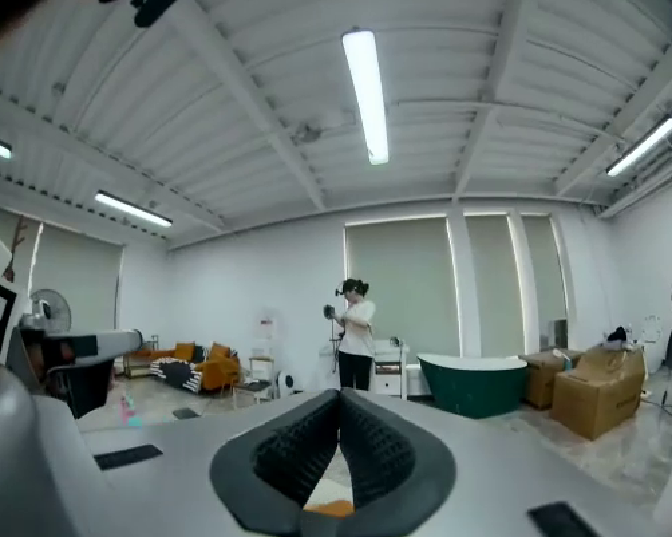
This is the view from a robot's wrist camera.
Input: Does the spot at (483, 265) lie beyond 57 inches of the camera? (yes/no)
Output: Yes
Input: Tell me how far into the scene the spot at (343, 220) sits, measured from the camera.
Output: ~372.6 centimeters
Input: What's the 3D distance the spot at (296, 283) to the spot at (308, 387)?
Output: ~183.2 centimeters
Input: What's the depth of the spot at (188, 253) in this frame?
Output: ~447.9 centimeters
